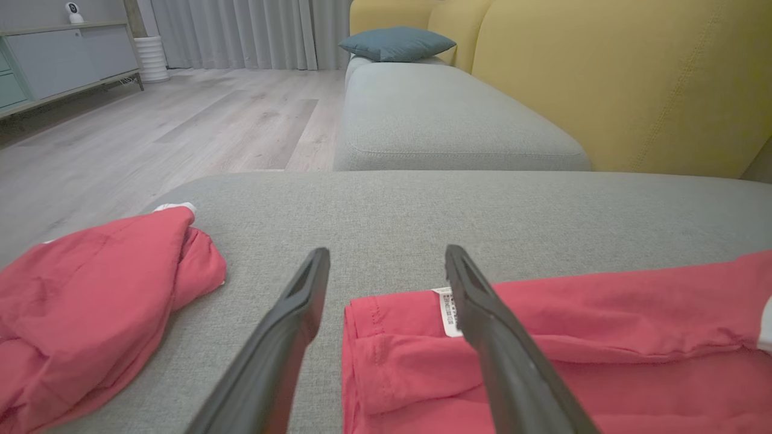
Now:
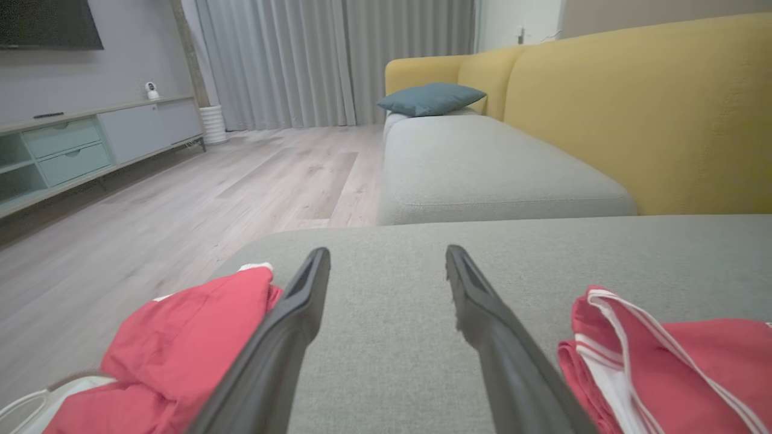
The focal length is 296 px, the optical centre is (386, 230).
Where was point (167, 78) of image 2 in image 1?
[94, 0]
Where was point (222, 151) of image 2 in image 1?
[163, 90]
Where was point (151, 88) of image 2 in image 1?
[72, 10]
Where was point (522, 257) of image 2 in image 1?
[476, 204]
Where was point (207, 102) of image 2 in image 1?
[144, 32]
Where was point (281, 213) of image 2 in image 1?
[230, 161]
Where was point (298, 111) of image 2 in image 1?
[251, 49]
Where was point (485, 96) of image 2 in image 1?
[454, 46]
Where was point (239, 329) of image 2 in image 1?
[143, 275]
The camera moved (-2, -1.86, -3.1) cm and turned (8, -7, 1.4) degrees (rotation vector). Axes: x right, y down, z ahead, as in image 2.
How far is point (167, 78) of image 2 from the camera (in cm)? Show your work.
In image 1: (94, 0)
Lens distortion: too large to triangulate
Depth by eye ~ 268.0 cm
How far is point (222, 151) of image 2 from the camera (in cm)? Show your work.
In image 1: (163, 90)
Lens distortion: small
With the camera's turn undone = (163, 90) rotated by (-8, 7, -1.4) degrees = (222, 150)
Disparity in y = 150 - 151 = -1 px, too small to triangulate
Depth by eye ~ 272.1 cm
